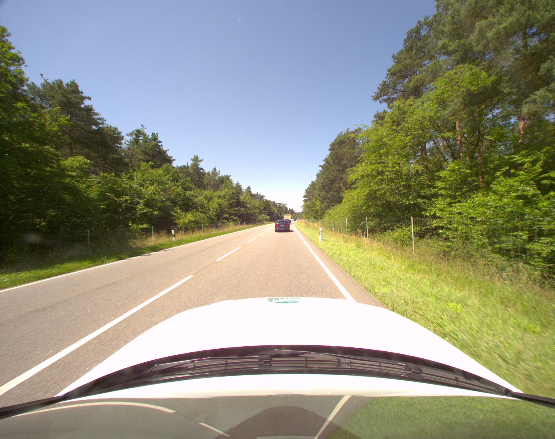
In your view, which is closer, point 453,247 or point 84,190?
point 453,247

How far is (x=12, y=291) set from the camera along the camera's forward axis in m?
4.72

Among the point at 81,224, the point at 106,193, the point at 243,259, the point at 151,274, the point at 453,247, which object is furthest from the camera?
the point at 106,193

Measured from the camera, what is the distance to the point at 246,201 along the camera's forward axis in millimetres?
60376

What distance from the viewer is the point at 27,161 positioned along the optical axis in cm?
939

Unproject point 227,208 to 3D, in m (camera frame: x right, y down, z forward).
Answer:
(-13.18, -2.46, 50.53)

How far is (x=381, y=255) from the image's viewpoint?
811 cm

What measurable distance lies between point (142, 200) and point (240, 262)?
2043cm

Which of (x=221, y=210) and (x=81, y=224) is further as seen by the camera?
(x=221, y=210)

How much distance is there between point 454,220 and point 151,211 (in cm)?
2603

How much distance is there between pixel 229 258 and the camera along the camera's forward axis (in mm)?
8092

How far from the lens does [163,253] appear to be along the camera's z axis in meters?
9.87

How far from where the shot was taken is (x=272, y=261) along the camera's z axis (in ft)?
24.6

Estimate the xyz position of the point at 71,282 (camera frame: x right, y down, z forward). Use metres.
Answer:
(-5.33, 1.62, 5.28)

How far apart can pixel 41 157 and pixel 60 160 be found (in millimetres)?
913

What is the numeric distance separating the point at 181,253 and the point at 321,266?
691 cm

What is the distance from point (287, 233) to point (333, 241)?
1039cm

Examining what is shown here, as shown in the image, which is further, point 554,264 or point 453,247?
point 453,247

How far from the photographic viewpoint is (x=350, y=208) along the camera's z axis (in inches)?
828

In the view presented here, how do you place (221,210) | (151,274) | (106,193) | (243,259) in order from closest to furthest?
(151,274)
(243,259)
(106,193)
(221,210)

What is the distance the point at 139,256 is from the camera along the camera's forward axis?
9.32 metres

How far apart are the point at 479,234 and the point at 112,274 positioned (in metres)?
13.5

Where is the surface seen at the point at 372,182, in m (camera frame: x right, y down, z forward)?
(7.16, -2.75, 16.30)
